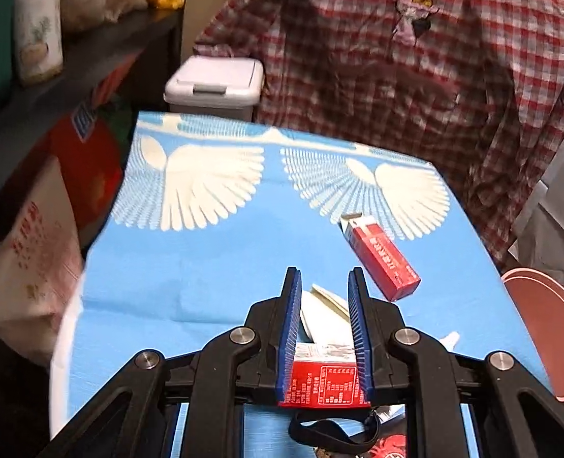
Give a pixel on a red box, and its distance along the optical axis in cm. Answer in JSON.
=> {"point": [378, 256], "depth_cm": 32}
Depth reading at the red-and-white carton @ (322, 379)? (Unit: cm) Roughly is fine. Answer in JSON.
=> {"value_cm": 20}
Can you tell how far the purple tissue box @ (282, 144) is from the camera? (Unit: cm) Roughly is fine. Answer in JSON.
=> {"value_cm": null}
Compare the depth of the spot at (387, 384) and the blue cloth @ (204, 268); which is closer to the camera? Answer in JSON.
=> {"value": "spot at (387, 384)"}
